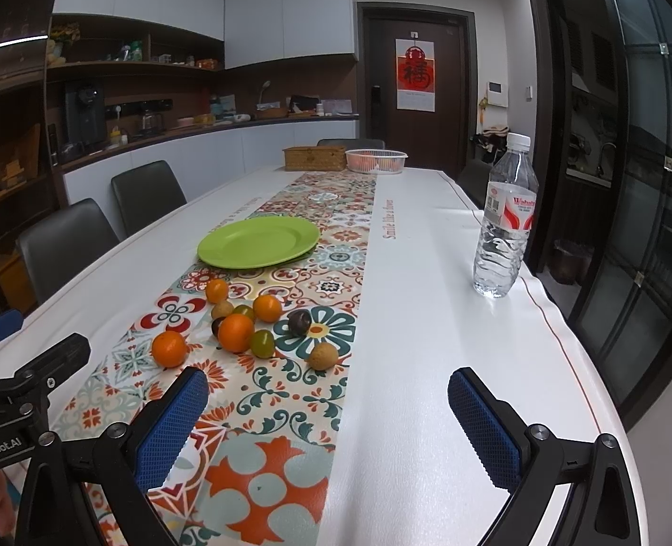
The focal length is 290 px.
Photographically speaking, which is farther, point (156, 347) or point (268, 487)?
point (156, 347)

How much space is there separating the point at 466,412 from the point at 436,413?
6.13 inches

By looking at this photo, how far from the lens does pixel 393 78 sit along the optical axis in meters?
2.059

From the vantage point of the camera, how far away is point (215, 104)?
211.7cm

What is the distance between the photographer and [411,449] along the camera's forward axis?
19.4 cm

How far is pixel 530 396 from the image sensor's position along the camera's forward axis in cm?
22.3

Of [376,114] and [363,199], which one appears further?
[376,114]

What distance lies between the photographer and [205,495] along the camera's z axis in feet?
0.496

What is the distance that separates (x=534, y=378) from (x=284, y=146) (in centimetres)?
218.2

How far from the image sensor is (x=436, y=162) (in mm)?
2360

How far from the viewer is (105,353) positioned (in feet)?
0.885

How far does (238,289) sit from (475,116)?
2402 millimetres

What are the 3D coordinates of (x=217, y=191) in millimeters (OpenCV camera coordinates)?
(-414, -288, 941)

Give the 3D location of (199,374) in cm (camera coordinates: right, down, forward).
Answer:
(-5.2, 3.9, 9.9)

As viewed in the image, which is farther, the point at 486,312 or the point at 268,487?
the point at 486,312

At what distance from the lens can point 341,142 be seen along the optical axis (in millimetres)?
1421

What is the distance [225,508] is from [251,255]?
1.285 feet

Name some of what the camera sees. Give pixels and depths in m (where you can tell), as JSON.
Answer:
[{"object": "empty green plate", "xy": [258, 241], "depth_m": 0.524}, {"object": "white tablecloth", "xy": [443, 334], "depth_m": 0.311}, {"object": "large orange", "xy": [169, 349], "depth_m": 0.252}, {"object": "water bottle", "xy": [505, 221]}]
